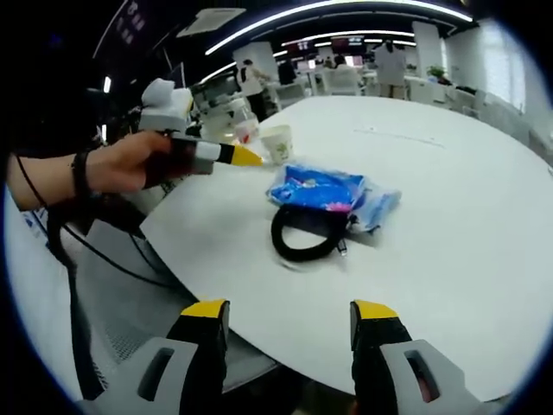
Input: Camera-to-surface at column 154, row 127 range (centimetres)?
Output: 16.9 cm, roughly.
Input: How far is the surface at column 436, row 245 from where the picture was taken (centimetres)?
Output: Maybe 19.1 cm.
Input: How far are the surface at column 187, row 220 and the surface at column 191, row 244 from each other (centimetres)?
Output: I'd say 9.0 cm.
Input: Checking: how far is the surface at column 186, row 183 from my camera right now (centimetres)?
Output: Roughly 53.5 cm.
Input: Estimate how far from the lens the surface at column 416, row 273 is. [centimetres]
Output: Its depth is about 17.9 cm.
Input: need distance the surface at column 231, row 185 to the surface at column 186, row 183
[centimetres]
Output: Around 22.0 cm, point to point.
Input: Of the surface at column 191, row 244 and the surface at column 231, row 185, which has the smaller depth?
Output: Pretty sure it's the surface at column 191, row 244.
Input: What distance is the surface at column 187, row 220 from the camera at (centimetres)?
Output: Somewhere near 38.6 cm.
